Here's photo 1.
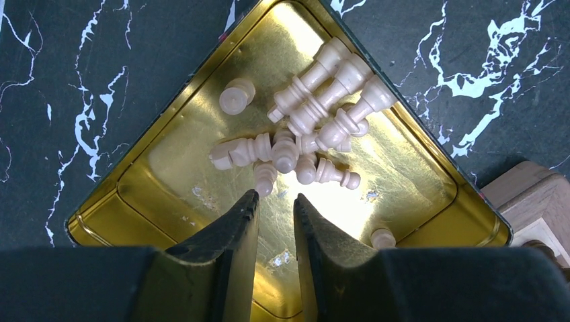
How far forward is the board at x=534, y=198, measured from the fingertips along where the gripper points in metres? 0.011
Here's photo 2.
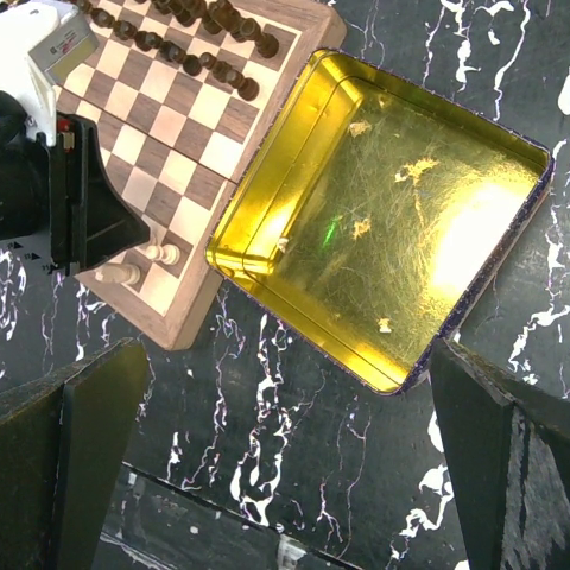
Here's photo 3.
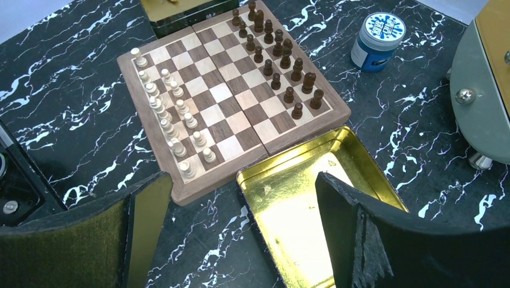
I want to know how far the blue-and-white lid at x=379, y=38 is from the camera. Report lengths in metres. 0.388
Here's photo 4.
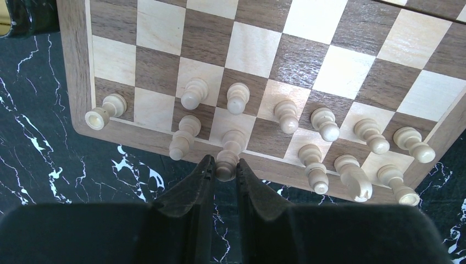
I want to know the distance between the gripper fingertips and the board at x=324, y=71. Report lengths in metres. 0.087
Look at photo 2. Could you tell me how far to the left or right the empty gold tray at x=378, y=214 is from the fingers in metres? 0.058 to the right
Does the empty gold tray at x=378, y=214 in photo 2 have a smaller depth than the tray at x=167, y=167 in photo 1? No.
